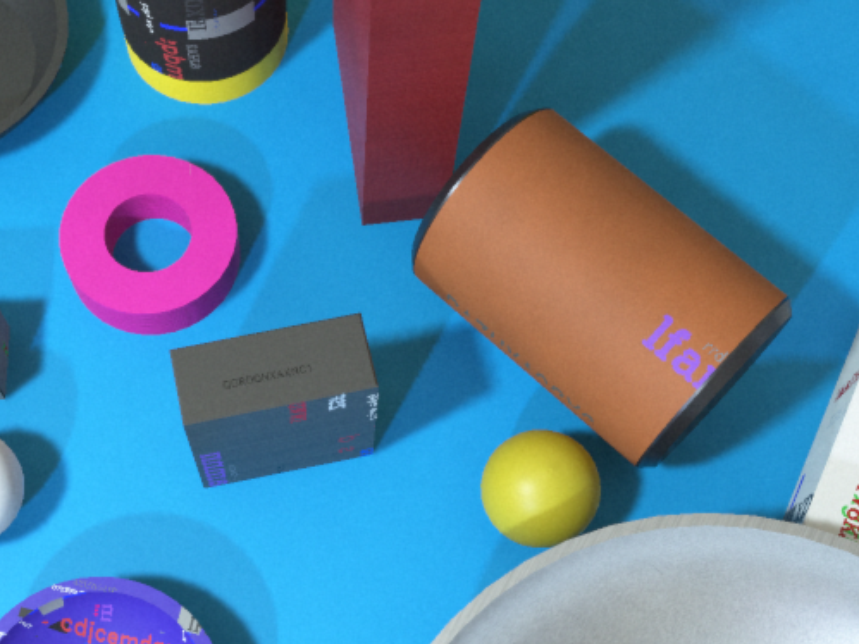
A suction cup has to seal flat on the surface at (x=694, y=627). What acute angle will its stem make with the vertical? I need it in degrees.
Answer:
32°
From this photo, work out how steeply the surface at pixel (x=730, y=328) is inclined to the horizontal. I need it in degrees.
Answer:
0°
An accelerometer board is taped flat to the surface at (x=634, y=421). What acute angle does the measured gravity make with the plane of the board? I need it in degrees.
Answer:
22°
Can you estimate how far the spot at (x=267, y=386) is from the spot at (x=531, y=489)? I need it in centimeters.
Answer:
9.2 cm
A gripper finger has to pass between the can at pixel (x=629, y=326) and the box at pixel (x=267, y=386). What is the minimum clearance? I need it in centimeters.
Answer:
3.6 cm
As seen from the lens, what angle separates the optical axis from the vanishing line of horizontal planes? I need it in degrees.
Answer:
66°
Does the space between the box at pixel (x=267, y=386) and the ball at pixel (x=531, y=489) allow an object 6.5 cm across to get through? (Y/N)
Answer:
N
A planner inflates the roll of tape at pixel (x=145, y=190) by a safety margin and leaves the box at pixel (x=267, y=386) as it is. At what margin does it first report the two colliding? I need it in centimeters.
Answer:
3.6 cm
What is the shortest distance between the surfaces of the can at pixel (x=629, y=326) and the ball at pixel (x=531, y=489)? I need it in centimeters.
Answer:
0.7 cm
